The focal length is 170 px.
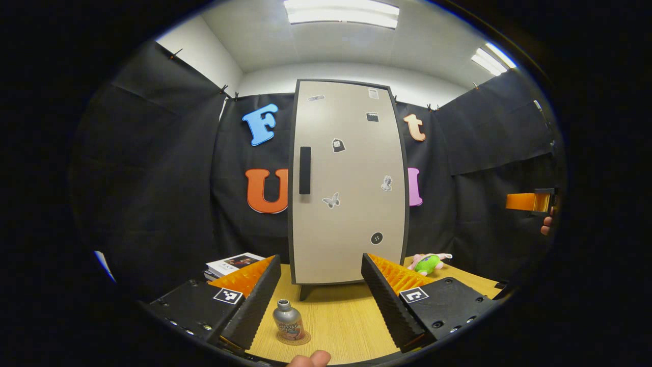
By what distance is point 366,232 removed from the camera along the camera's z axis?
1.504 ft

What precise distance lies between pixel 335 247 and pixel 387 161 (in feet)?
1.12

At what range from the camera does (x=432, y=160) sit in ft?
3.30

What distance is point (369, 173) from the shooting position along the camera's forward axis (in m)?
0.48

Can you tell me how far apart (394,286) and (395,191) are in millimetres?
432

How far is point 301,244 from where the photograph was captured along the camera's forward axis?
1.470ft

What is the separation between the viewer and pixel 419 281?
0.270ft

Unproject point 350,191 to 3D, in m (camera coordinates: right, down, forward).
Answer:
(0.078, 0.024, 0.470)

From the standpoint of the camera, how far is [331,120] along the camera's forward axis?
49.1 centimetres

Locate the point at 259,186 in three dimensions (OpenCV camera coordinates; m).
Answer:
(-0.383, 0.015, 0.915)

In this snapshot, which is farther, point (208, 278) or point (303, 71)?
point (303, 71)

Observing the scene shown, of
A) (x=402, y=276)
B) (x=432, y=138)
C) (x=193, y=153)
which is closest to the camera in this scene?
(x=402, y=276)

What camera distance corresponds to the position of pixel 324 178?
470 mm

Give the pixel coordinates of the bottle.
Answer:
(288,320)

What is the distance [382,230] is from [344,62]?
215.1cm

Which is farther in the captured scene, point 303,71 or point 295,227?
point 303,71

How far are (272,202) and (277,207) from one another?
0.05m

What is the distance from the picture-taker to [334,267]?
0.45 m
